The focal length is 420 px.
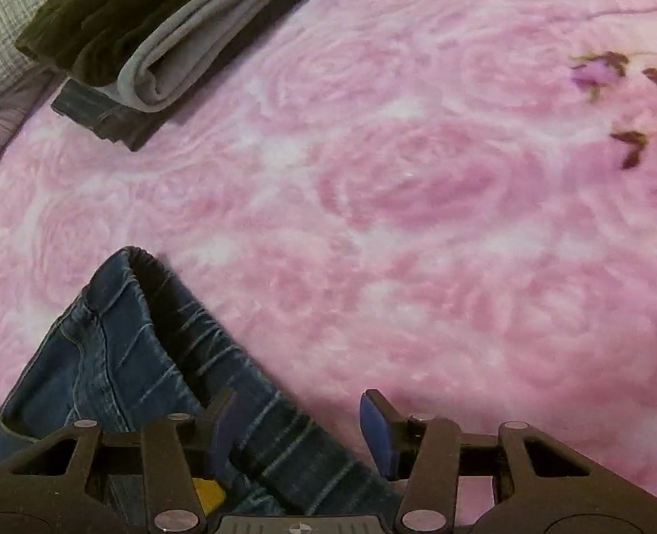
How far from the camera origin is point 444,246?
0.210m

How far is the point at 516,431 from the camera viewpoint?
84mm

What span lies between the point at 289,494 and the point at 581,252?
0.181 m

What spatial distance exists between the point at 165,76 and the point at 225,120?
2.68 inches

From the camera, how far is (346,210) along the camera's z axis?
23.8cm

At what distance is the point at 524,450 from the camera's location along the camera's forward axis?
7.6cm

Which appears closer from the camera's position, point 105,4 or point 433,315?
point 433,315

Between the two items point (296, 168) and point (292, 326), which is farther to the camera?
point (296, 168)

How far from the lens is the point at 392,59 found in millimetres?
273

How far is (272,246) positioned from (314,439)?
0.382 feet

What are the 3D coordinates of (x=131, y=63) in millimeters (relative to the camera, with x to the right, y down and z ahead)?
(-150, -164, 276)

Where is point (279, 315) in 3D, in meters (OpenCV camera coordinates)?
(-0.026, 0.026, 0.227)

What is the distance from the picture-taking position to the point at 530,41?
0.240 meters

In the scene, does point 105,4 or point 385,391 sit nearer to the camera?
point 385,391

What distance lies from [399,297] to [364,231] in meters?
0.044

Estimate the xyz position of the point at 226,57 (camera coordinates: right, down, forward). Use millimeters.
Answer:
(-88, -189, 335)

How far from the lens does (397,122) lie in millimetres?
250

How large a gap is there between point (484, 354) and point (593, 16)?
0.884ft

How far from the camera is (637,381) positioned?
149mm

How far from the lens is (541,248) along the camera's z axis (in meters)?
0.191

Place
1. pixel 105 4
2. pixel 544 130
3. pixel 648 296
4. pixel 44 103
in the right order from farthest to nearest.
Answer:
pixel 44 103 → pixel 105 4 → pixel 544 130 → pixel 648 296

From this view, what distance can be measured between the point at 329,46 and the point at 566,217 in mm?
220

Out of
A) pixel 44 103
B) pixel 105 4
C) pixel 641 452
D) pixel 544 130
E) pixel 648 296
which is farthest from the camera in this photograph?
pixel 44 103
